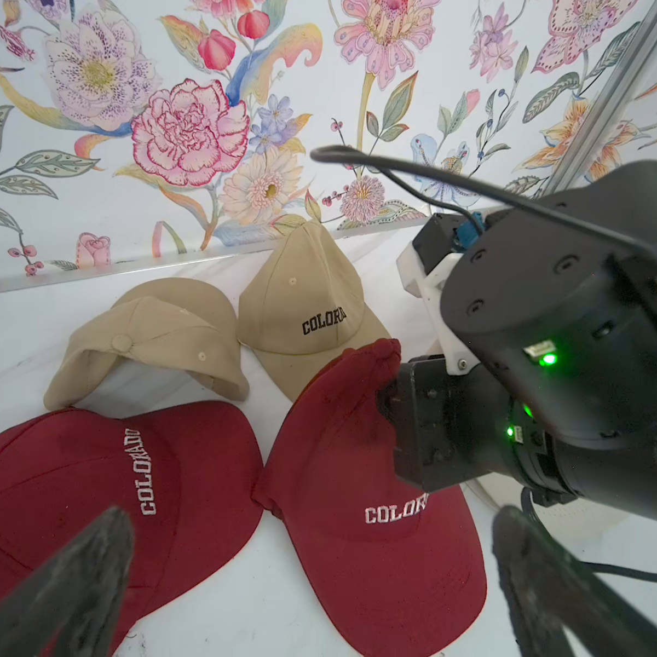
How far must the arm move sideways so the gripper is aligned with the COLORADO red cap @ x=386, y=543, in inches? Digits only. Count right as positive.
2.3
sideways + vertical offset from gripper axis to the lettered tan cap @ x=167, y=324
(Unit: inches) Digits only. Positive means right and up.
(-5.6, -3.0)
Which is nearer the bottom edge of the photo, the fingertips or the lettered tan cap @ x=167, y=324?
the fingertips
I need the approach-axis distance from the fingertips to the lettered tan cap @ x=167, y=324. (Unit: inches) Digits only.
10.0
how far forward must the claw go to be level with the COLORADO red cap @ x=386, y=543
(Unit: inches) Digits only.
4.9
